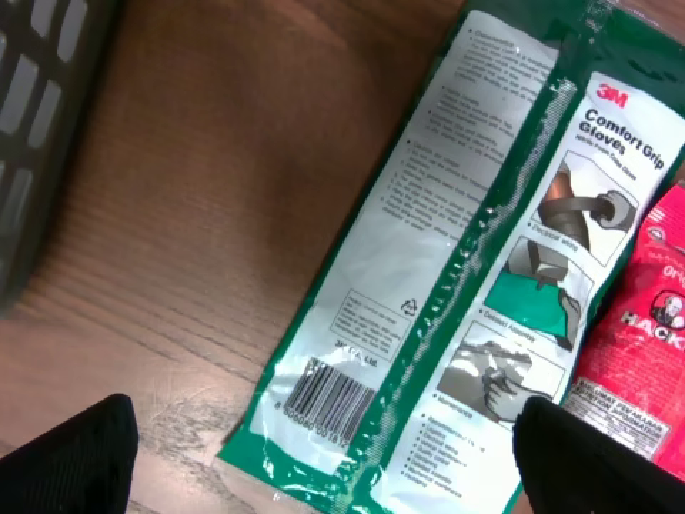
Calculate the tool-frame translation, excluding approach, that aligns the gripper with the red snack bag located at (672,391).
right by 0.164m / down by 0.077m

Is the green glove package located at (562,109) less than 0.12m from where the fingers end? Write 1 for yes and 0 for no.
0

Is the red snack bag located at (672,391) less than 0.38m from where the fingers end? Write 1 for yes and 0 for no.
1

